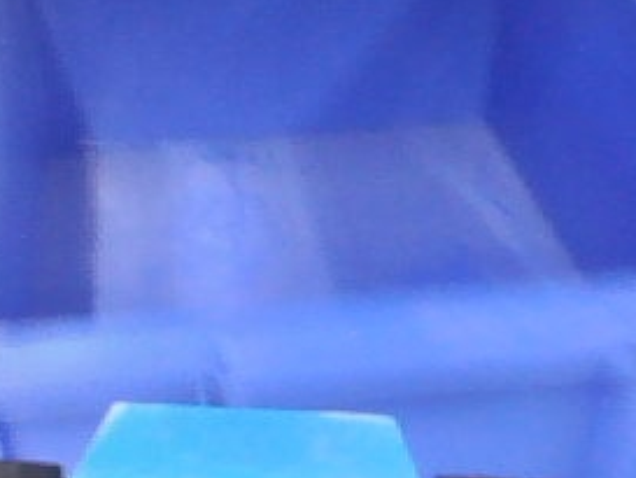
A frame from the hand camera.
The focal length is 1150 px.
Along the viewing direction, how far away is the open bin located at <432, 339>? about 13.3 inches
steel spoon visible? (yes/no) no
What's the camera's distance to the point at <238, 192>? about 29.0 inches
